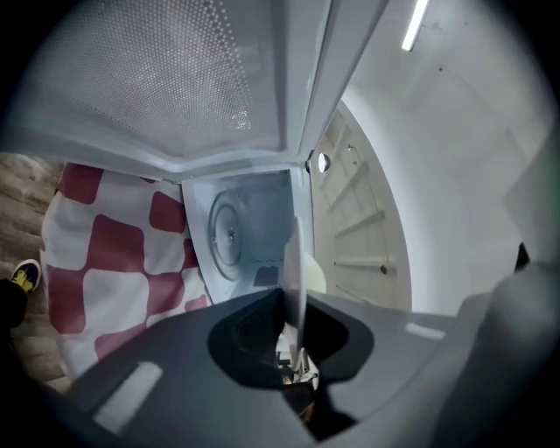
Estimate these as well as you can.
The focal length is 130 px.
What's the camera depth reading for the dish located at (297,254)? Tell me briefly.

3.6 inches or so.

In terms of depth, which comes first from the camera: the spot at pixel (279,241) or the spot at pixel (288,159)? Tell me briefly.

The closer one is the spot at pixel (288,159).

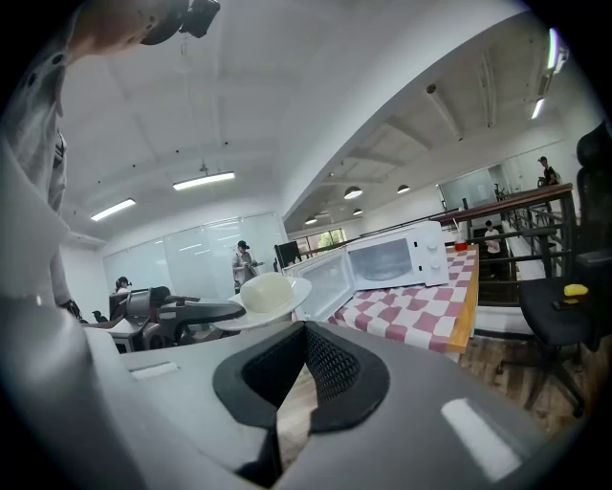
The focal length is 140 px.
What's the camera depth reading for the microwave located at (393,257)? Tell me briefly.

24.2 inches or so.

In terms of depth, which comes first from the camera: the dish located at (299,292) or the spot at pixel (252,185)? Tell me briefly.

The closer one is the dish located at (299,292).

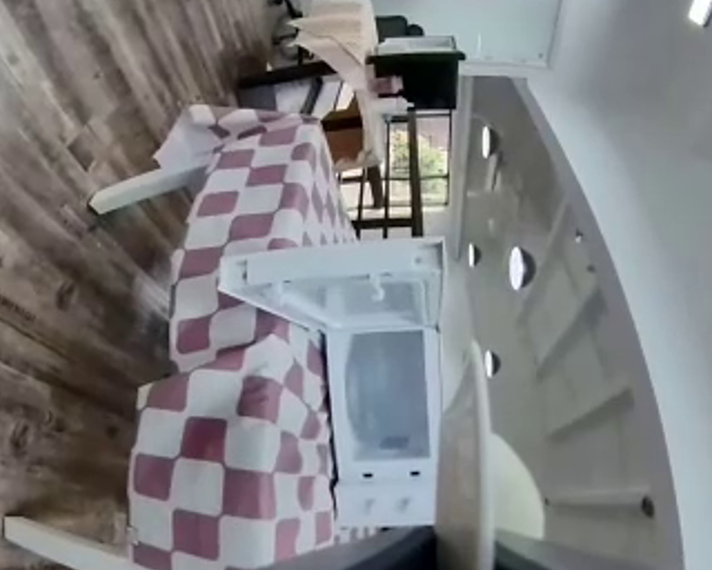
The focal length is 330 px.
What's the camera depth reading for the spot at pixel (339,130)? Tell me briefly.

89.0 inches or so.

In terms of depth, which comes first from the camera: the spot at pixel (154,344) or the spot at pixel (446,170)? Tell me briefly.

The closer one is the spot at pixel (154,344).

